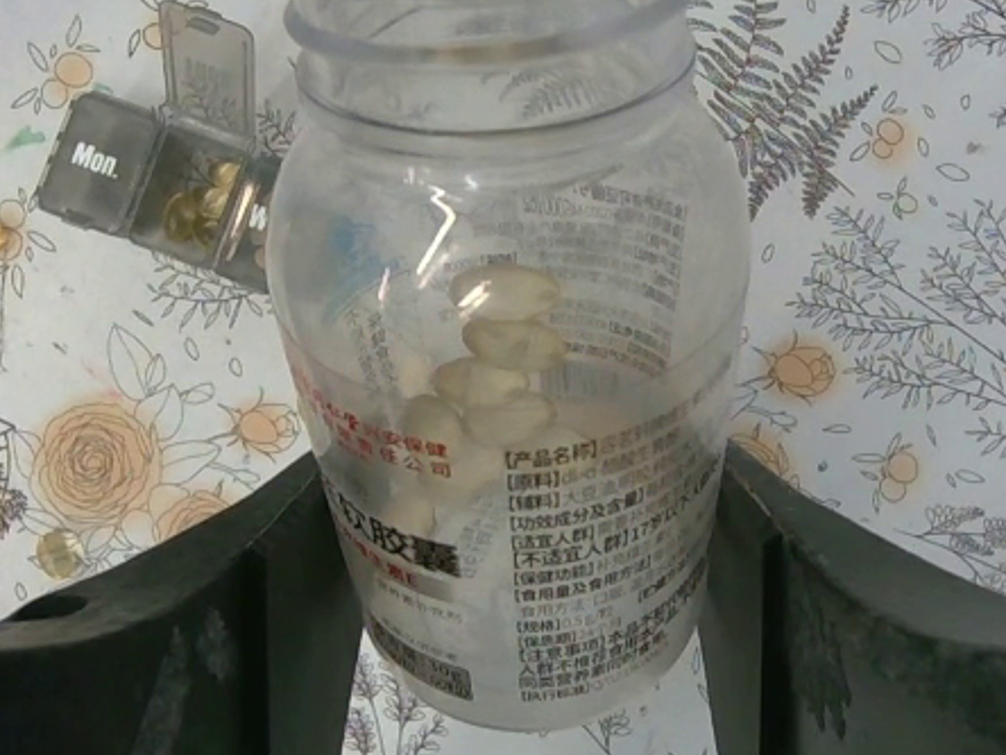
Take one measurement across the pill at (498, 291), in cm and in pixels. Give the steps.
Physical size ≈ 1.0 cm
Edge pixels: (449, 291), (558, 291)
Size in pixels = 558 − 449 = 109 px
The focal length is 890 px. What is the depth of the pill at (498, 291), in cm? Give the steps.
Distance from the camera = focal length × physical size / size in pixels = 890 × 1.0 / 109 = 8.2 cm
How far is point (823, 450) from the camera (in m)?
0.285
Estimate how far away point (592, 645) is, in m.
0.104
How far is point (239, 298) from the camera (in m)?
0.286
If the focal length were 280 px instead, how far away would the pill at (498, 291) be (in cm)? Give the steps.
Distance from the camera = focal length × physical size / size in pixels = 280 × 1.0 / 109 = 2.6 cm
